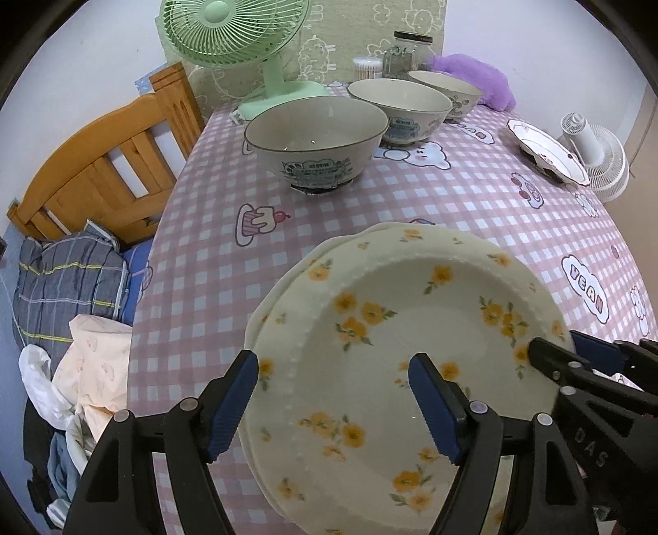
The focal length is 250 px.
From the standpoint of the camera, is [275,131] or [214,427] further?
[275,131]

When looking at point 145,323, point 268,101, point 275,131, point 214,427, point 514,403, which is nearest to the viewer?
point 214,427

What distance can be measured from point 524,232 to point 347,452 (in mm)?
260

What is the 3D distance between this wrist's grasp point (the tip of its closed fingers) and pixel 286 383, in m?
0.029

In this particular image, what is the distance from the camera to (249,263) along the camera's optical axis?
0.200 metres

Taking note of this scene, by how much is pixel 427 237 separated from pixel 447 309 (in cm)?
4.7

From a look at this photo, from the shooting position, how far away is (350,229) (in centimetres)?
21.0

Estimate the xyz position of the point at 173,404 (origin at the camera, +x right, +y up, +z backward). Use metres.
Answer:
(-0.118, -0.087, -0.147)

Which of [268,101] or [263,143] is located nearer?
[263,143]

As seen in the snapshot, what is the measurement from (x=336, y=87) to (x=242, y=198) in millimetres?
368

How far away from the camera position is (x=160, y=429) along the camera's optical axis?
62 mm

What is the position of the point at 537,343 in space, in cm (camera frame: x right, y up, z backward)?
(12.5, -3.4, -11.4)

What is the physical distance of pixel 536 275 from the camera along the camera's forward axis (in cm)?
18.1

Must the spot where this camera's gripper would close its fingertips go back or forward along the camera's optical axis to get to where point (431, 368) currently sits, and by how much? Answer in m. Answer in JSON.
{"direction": "back", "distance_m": 0.036}

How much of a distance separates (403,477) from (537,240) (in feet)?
0.838

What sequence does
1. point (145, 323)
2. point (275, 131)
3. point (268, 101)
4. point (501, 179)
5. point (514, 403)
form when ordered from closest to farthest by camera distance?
1. point (514, 403)
2. point (145, 323)
3. point (275, 131)
4. point (501, 179)
5. point (268, 101)

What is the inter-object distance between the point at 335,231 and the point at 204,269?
0.389ft

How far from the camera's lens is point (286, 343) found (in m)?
0.125

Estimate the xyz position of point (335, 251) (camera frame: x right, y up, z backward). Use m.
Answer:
(0.002, 0.021, -0.148)

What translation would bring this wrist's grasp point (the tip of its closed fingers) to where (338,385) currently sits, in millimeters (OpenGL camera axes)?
(4, -19, -1)

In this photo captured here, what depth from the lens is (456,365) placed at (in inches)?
5.45

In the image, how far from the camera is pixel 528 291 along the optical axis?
4.99 inches

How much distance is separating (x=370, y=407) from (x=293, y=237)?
14.6cm

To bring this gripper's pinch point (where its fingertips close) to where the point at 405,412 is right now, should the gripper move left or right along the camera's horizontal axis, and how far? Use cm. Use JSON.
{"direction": "right", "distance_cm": 4.2}

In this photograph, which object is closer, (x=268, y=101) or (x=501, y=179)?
(x=501, y=179)

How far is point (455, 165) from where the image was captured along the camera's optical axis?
0.834 ft

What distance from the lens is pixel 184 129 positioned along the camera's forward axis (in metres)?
0.407
